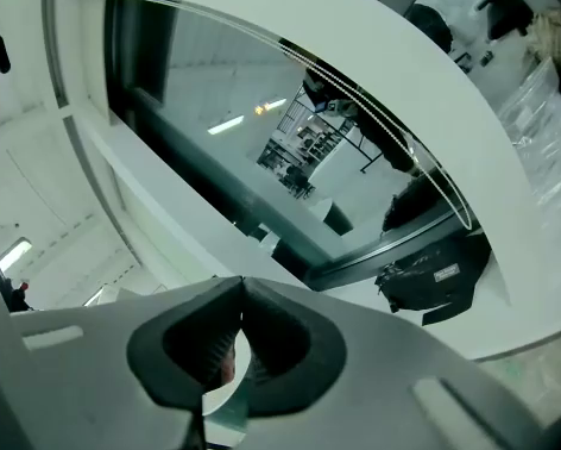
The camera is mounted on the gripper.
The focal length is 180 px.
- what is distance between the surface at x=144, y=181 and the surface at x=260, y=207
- 64.3 cm
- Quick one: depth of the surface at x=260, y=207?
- 103.0 cm
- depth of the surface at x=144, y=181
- 68.8 cm
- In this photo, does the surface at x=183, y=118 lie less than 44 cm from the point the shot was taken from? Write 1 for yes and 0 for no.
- 0
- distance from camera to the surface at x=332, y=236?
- 113.5 cm
